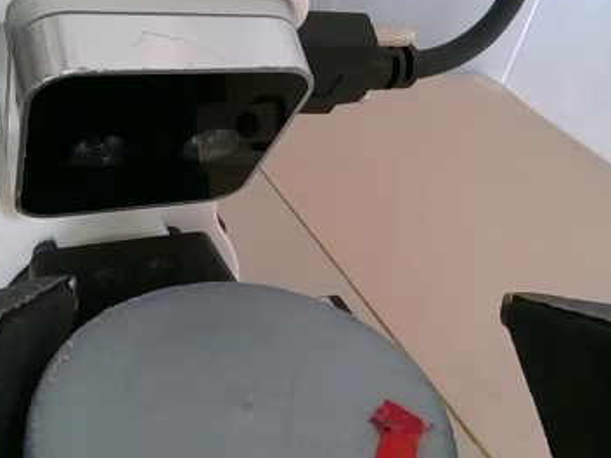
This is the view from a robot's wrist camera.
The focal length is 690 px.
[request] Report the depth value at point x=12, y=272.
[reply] about 5.1 inches
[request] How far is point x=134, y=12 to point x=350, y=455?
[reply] about 2.4 inches
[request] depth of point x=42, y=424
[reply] about 2.7 inches
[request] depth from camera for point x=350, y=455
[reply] about 3.0 inches
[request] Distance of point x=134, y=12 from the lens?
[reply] about 3.5 inches
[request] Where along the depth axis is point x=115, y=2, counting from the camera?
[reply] about 3.5 inches
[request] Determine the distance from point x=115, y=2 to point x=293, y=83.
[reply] about 1.1 inches
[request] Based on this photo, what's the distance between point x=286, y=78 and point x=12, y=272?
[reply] about 2.7 inches
